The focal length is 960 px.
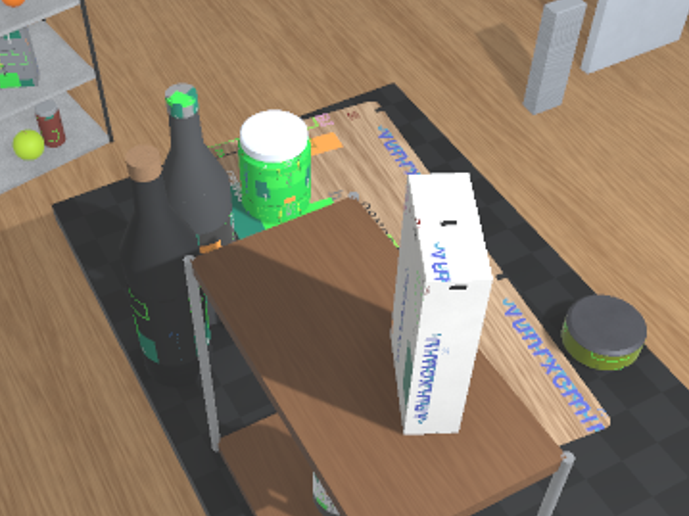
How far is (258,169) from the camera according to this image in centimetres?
112.9

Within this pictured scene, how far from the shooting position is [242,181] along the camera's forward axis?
116.9cm

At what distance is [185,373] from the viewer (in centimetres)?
101.2

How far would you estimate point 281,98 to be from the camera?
277.0cm

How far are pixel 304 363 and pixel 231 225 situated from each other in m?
0.341

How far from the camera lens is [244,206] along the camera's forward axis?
120.1cm

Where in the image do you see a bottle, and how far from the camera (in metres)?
[160, 275], 0.891 metres

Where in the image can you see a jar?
(275, 165)

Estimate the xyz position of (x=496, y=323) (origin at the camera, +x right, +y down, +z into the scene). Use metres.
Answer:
(0.171, 0.074, 1.100)

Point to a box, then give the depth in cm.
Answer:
(438,302), 55.2 cm

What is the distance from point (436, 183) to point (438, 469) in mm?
193

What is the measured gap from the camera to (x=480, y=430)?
2.175 feet

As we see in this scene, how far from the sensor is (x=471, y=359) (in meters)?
0.597

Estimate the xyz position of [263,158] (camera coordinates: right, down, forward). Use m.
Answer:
(-0.094, -0.116, 1.117)

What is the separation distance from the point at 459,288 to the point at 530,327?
57.5 cm

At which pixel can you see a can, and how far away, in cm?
(603, 332), 105.1 cm

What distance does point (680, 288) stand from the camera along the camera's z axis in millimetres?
2326
